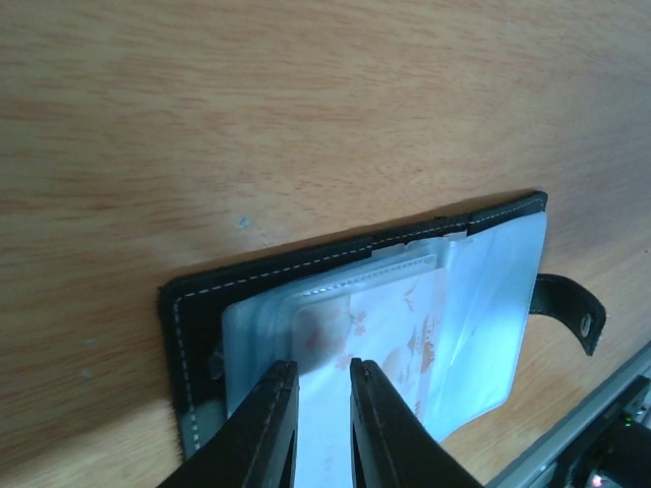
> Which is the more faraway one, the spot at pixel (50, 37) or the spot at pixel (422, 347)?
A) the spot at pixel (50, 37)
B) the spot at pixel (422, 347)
B) the spot at pixel (422, 347)
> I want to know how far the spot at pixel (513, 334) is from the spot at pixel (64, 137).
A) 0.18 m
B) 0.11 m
A) 0.18 m
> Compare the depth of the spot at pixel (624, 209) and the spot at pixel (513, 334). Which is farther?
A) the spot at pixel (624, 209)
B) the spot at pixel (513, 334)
A) the spot at pixel (624, 209)
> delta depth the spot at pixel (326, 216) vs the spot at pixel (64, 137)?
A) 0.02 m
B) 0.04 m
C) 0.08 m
B) 0.04 m
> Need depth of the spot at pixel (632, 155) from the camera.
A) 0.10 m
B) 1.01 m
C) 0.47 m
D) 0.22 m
D) 0.22 m
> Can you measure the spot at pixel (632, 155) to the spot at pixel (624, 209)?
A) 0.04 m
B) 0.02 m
A) 0.04 m
